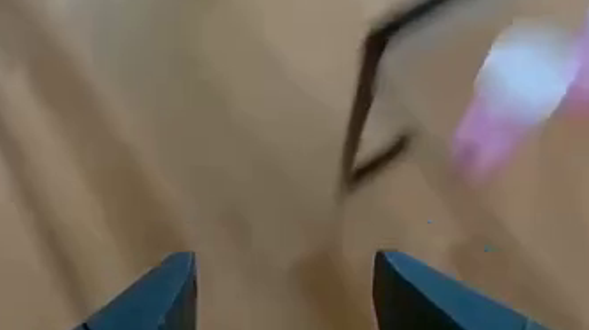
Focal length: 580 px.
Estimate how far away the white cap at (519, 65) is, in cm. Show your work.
Real size ≈ 2.5 cm
Endpoints: (491, 51), (566, 89)
Apparent size = sqrt((566 - 491)^2 + (89 - 51)^2) = 84 px
Distance from the camera = focal length * real size / apparent size = 580 * 2.5 / 84 = 17.3 cm
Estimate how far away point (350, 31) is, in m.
0.430
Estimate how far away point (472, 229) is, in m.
0.376
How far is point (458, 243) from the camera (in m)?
0.373
